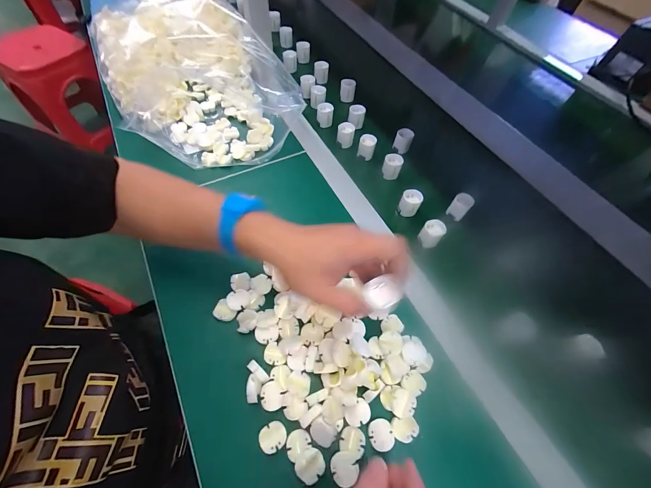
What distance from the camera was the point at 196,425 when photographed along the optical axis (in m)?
0.338

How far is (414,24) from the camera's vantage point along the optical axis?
1.251 m

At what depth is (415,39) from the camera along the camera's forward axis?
1.384 meters

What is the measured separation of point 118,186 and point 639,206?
1.150m

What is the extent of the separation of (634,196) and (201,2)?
114.1cm

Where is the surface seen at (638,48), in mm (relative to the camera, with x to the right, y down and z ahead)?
(757, -474, 667)

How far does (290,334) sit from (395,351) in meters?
0.125

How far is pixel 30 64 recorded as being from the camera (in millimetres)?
1070

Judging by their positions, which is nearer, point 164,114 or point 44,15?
point 164,114

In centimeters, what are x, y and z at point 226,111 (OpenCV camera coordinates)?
(-19.4, -26.0, 54.2)

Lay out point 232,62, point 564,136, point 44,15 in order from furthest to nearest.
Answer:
point 44,15
point 564,136
point 232,62

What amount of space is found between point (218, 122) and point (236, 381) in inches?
17.60

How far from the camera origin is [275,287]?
36.2cm

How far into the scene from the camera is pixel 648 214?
73.3 centimetres

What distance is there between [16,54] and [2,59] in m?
0.051

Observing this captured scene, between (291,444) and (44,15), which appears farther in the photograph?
(44,15)

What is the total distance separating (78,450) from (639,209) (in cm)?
118.9

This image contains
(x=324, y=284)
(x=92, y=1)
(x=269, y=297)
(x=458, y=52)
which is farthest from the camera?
(x=458, y=52)

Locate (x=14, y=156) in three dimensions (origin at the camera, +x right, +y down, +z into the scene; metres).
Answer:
(-0.271, -0.076, 0.240)

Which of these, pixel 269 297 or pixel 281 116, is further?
pixel 281 116

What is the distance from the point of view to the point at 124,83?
0.501 metres

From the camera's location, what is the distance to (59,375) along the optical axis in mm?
226

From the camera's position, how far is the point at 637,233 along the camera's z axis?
1.730 ft
